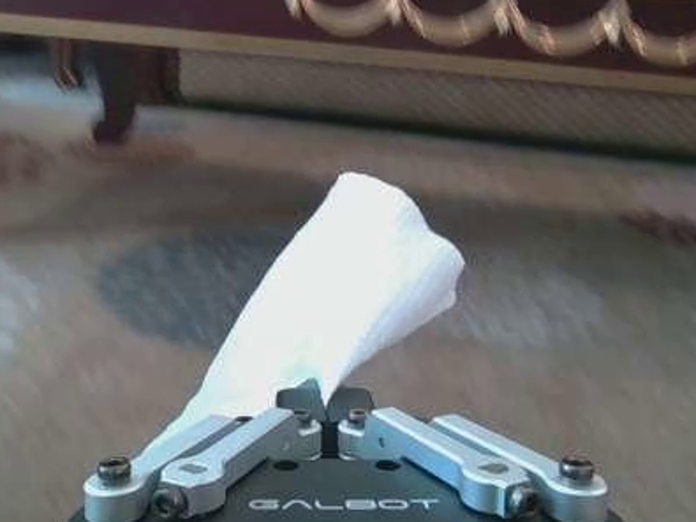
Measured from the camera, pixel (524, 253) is 1124 mm away.
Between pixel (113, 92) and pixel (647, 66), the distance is 1145 mm.
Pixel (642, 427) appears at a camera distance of 698 mm.
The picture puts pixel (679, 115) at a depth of 1795 mm.
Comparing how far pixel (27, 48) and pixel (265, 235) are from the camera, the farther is pixel (27, 48).
